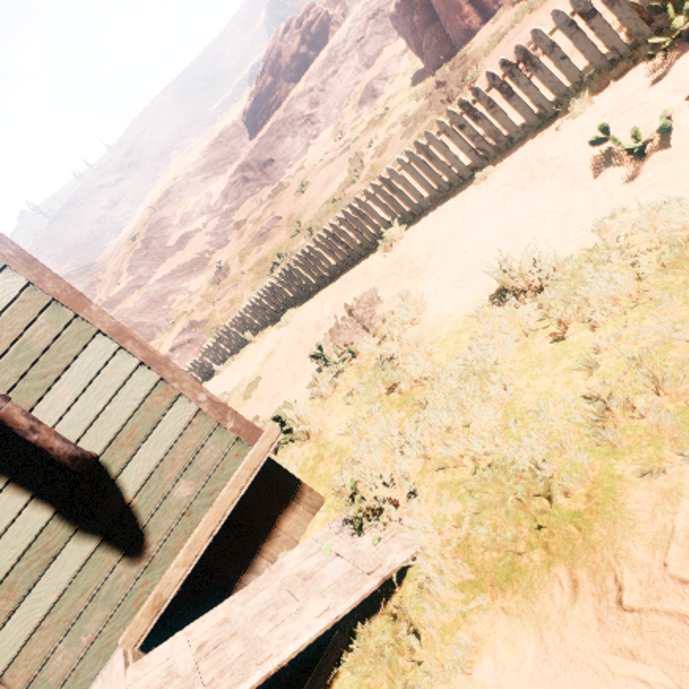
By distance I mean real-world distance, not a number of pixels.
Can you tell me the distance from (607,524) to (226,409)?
294 centimetres

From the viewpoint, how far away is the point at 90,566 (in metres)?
3.78

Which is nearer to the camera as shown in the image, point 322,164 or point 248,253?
point 248,253

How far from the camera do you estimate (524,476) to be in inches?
122

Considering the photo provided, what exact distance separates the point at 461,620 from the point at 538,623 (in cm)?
46

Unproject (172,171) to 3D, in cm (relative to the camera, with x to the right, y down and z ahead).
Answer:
(-2457, -2467, 7009)

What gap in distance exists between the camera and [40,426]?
3.38 meters

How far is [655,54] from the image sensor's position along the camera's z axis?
5690 mm

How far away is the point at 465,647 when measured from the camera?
2603 millimetres

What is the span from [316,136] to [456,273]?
1584 inches

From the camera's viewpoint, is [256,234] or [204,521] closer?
[204,521]

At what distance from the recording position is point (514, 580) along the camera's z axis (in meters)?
2.73

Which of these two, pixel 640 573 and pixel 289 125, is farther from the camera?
pixel 289 125

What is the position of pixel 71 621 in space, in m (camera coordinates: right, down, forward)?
(-2.14, 2.18, 3.67)

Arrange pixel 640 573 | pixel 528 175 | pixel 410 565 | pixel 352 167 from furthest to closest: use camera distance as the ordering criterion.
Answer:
pixel 352 167 → pixel 528 175 → pixel 410 565 → pixel 640 573

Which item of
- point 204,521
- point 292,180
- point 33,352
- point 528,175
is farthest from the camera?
point 292,180

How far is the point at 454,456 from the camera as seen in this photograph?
3.73 metres

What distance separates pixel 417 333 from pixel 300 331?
17.7ft

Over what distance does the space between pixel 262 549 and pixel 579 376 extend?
3.01 metres

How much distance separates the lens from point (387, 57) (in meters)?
39.5

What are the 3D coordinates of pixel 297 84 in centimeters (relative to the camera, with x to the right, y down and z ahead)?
(-456, -2401, 4720)

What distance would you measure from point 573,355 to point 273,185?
42.7m

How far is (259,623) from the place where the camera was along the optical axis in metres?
3.29
